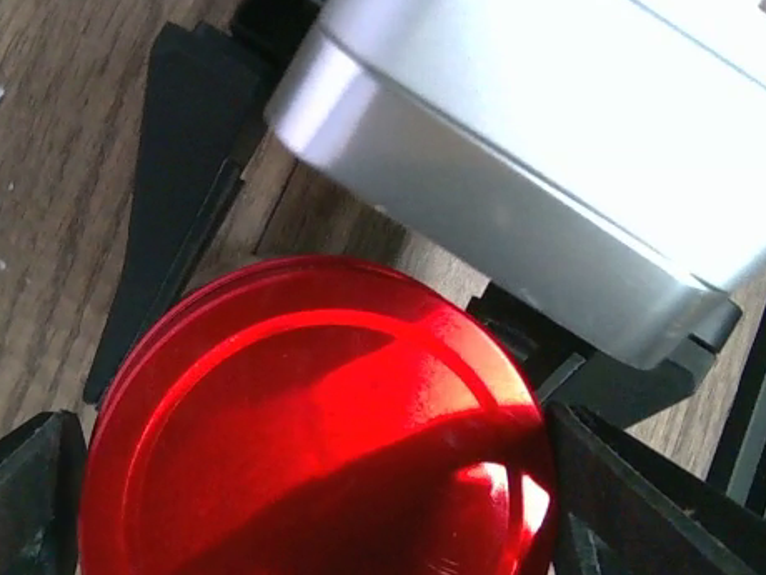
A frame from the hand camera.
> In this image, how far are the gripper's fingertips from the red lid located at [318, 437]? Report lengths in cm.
Approx. 1.3 cm.
